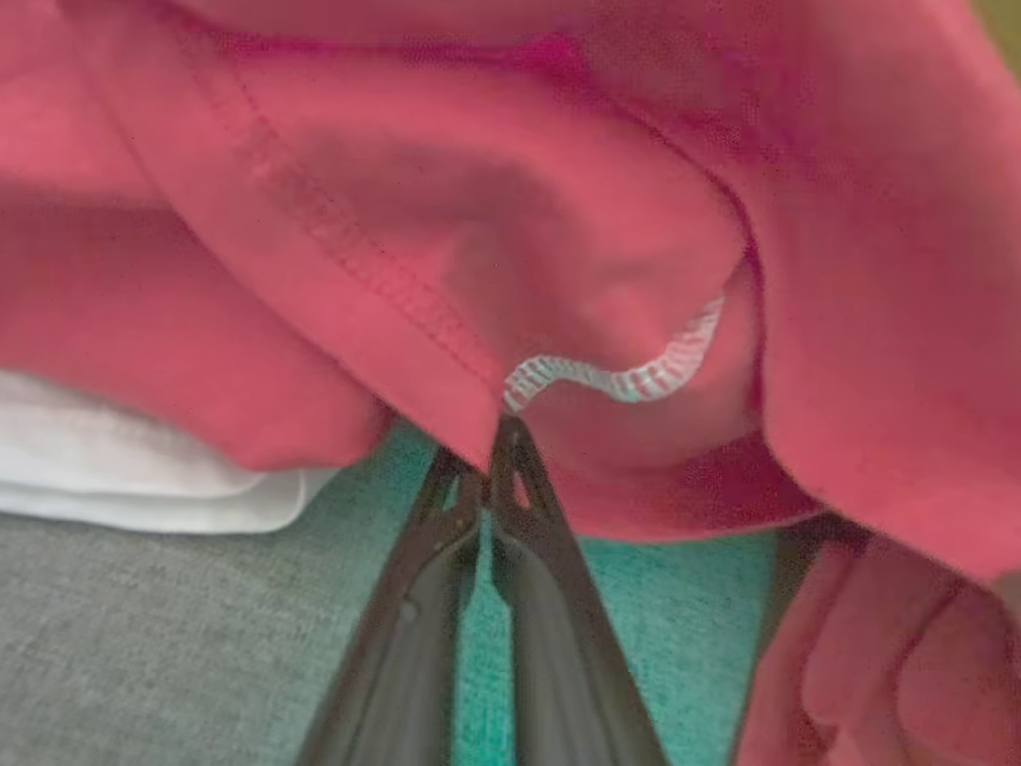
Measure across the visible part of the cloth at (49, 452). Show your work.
Physical size ≈ 2.1 cm
Edges: (40, 516), (60, 387)
Size in the image = √((60 − 40)² + (516 − 387)²) = 131 px
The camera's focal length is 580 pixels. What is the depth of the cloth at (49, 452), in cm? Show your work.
Distance = focal length × physical size / size in the image = 580 × 2.1 / 131 = 9.3 cm
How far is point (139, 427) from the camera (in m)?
0.098
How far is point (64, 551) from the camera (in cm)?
9.1
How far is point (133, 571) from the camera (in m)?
0.093
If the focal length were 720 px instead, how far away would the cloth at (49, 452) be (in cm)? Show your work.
Distance = focal length × physical size / size in the image = 720 × 2.1 / 131 = 11.5 cm
